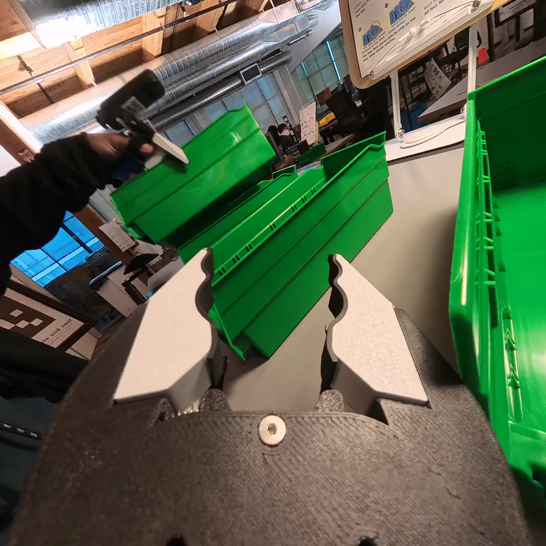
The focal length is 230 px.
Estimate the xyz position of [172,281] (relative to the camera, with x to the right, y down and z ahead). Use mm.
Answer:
(-45, 4, 102)

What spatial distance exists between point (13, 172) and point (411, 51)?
2.383ft

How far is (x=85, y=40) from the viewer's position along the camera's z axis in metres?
3.162

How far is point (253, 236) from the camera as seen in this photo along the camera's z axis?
309 mm

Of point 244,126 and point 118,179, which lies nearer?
point 244,126

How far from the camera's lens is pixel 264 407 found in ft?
0.618

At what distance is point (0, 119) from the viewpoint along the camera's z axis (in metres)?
2.122

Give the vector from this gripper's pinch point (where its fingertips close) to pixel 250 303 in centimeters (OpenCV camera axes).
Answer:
(-1.8, 4.2, 4.7)

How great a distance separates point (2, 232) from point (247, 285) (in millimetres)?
424

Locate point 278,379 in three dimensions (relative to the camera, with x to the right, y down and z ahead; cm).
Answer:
(0.5, 9.4, 20.3)

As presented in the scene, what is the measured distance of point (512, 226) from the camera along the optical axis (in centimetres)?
19.9

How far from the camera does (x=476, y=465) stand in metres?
0.049

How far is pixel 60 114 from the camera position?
3506 mm

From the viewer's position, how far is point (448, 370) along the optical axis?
6.8 cm

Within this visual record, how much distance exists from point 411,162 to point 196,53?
18.347 feet

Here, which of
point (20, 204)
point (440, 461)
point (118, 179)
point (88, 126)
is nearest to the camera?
point (440, 461)

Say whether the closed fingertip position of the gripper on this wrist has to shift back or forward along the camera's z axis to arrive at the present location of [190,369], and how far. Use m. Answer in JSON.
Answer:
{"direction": "back", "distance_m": 0.087}

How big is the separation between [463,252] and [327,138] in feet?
18.742

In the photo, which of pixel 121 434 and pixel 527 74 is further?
pixel 527 74

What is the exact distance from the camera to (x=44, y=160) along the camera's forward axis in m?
0.356

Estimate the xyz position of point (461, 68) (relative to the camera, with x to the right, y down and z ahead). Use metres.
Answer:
(3.211, -3.477, 3.904)

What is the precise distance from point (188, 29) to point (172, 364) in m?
6.526

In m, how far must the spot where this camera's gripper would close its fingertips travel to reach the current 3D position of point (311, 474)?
0.122

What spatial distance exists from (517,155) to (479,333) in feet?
0.862

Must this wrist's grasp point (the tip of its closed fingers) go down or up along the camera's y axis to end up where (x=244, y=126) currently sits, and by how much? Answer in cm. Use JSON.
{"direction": "up", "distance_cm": 23.7}

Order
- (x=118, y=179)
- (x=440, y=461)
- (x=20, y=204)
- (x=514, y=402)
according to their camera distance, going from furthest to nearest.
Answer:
(x=118, y=179), (x=20, y=204), (x=514, y=402), (x=440, y=461)

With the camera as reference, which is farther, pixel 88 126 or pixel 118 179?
pixel 88 126
